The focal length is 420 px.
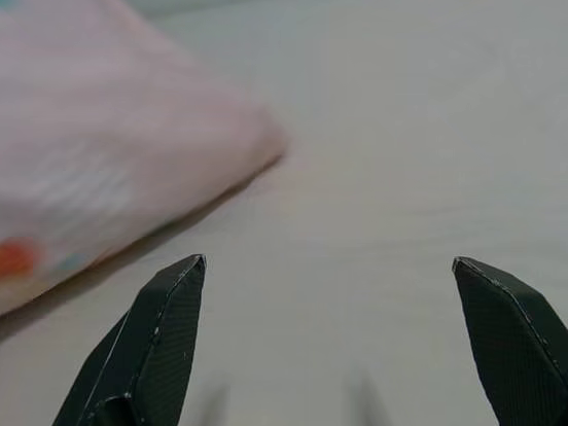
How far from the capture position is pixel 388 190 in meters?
0.35

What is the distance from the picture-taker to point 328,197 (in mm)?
361

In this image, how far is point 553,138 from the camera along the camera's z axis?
364 millimetres

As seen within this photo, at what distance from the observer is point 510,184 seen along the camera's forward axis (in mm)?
327

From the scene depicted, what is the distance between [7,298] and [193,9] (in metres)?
0.75

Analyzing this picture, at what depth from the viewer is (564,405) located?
65 mm

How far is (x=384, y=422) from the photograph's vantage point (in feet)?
0.69

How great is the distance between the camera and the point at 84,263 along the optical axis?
0.30 meters

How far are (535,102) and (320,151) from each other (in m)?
0.23

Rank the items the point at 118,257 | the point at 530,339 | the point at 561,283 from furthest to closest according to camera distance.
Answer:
the point at 118,257, the point at 561,283, the point at 530,339

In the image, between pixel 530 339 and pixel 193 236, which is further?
pixel 193 236

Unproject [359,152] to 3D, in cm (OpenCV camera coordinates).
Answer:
(7.4, -5.9, 40.4)

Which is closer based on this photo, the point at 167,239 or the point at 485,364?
the point at 485,364

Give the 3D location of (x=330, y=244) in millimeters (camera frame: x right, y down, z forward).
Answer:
(36, 24, 316)

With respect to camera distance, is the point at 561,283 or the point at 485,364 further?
the point at 561,283

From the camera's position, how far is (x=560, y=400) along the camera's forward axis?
2.62 inches

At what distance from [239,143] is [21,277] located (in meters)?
0.18

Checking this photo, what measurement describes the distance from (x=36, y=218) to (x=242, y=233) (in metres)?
0.15

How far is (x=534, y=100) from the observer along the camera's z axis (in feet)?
1.37

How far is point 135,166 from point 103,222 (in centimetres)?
4.3

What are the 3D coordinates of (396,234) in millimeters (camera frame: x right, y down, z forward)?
(84, 16, 310)

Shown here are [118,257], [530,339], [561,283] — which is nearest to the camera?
[530,339]
